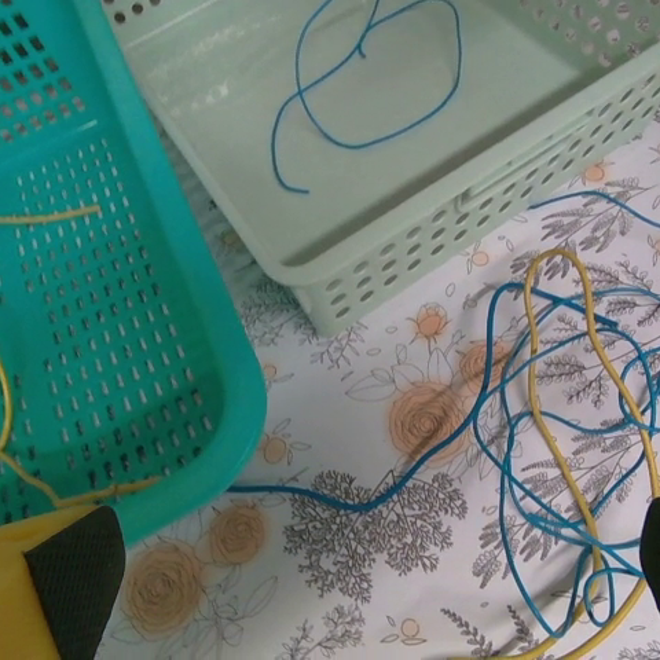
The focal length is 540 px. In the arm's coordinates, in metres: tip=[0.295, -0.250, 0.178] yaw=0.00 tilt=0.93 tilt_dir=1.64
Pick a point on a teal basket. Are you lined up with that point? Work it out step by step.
Teal basket: pixel (105, 310)
Where the gripper would land if lowered vertically: (417, 575)
Error right in the picture ≈ -0.175 m
Error up in the picture ≈ 0.145 m
Picture right, in the arm's axes = (cos(yaw), sin(yaw)) = (cos(0.00), sin(0.00)) = (1.000, 0.000)
Picture up, in the arm's axes = (-sin(yaw), cos(yaw)) = (0.000, 1.000)
Move = error right · picture right + error up · picture up = -0.175 · (1.000, 0.000) + 0.145 · (0.000, 1.000) = (-0.175, 0.145) m
New position = tip + move = (0.295, -0.250) + (-0.175, 0.145) = (0.120, -0.105) m
Length of the move = √((-0.175)² + 0.145²) = 0.227 m
Lined up (within 0.02 m)? 0.227 ≥ 0.02, so no
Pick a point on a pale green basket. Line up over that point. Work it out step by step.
Pale green basket: pixel (565, 79)
Where the gripper would land if lowered vertically: (417, 575)
Error right in the picture ≈ 0.112 m
Error up in the picture ≈ 0.291 m
Picture right, in the arm's axes = (cos(yaw), sin(yaw)) = (cos(0.00), sin(0.00)) = (1.000, 0.000)
Picture up, in the arm's axes = (-sin(yaw), cos(yaw)) = (0.000, 1.000)
Move = error right · picture right + error up · picture up = 0.112 · (1.000, 0.000) + 0.291 · (0.000, 1.000) = (0.112, 0.291) m
New position = tip + move = (0.295, -0.250) + (0.112, 0.291) = (0.407, 0.041) m
Length of the move = √(0.112² + 0.291²) = 0.312 m
Already lined up (within 0.02 m)? 0.312 ≥ 0.02, so no
